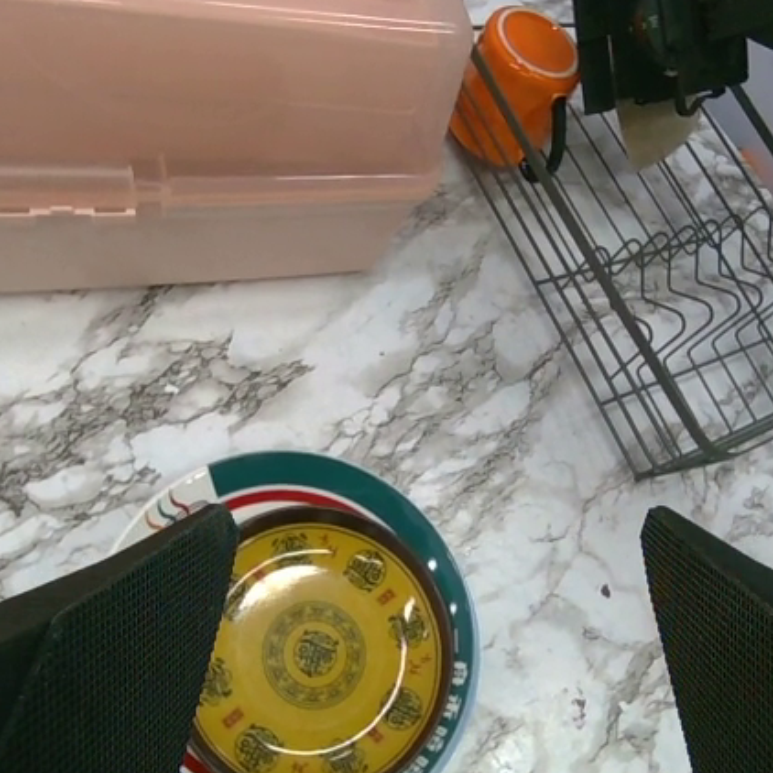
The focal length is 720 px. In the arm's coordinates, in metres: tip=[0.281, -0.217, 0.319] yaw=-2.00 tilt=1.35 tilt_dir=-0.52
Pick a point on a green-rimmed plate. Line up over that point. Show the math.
Green-rimmed plate: pixel (462, 645)
Spot straight below the gripper: (283, 677)
Error right in the picture: about 0.098 m
Error up in the picture: about 0.022 m
Picture right, in the arm's axes = (cos(yaw), sin(yaw)) = (cos(-2.00), sin(-2.00)) = (-0.416, -0.909)
Picture up, in the arm's axes = (-sin(yaw), cos(yaw)) = (0.909, -0.416)
Move = error right * picture right + error up * picture up = 0.098 * (-0.416, -0.909) + 0.022 * (0.909, -0.416) = (-0.021, -0.098) m
New position = tip + move = (0.281, -0.217) + (-0.021, -0.098) = (0.260, -0.315) m
Length of the move = sqrt((-0.021)^2 + (-0.098)^2) = 0.100 m
Lined up to begin with (within 0.02 m)? 0.100 >= 0.02, so no
